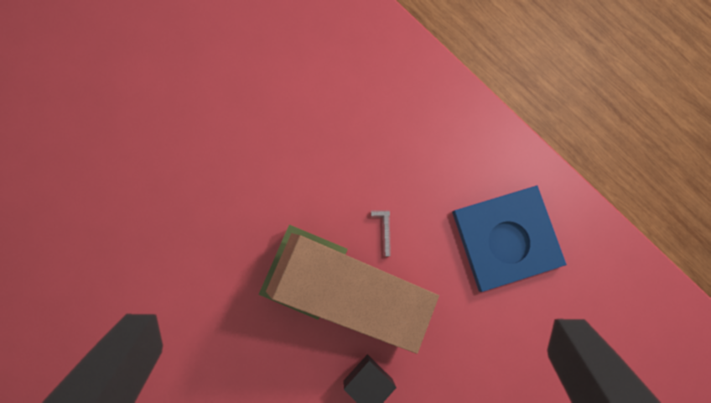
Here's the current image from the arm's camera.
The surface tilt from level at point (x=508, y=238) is 0 deg.
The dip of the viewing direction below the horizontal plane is 81 deg.
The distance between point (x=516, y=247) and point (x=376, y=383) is 6.3 in.
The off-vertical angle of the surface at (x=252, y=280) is 90 deg.
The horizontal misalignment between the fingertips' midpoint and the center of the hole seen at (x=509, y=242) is 5.6 in.
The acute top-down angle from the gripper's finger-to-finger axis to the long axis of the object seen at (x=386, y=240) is 88 deg.
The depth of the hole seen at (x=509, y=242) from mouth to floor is 0.2 in.
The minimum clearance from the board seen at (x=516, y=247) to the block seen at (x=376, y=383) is 4.0 in.
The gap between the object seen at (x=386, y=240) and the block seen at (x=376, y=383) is 3.1 in.
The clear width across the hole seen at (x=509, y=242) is 1.4 in.
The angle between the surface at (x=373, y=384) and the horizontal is 0 deg.
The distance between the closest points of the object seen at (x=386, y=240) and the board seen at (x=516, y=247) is 2.1 in.
